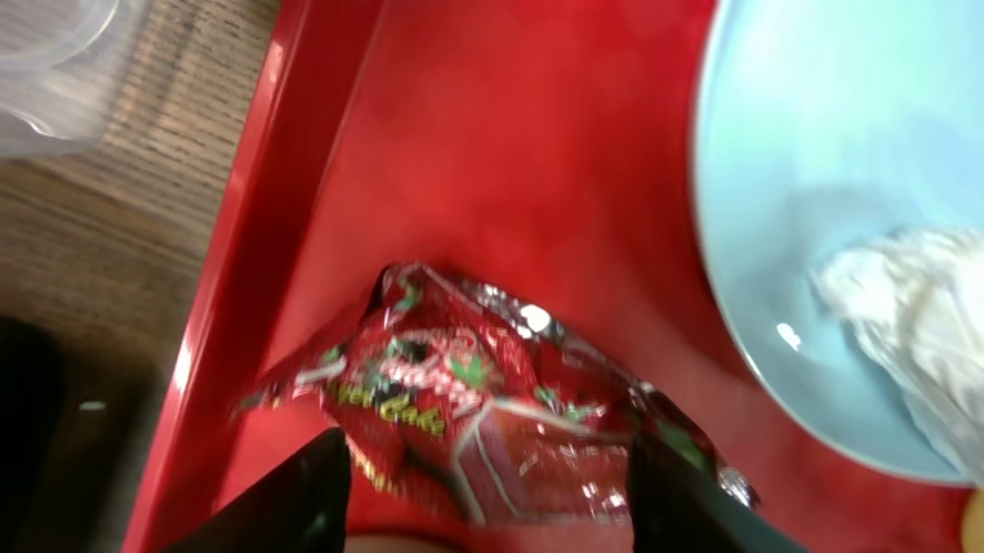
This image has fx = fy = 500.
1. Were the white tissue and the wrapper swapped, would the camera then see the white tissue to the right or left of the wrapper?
left
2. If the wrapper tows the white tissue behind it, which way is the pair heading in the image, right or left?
left
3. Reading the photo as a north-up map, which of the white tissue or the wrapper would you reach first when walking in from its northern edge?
the white tissue
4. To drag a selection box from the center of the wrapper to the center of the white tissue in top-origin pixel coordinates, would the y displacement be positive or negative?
negative
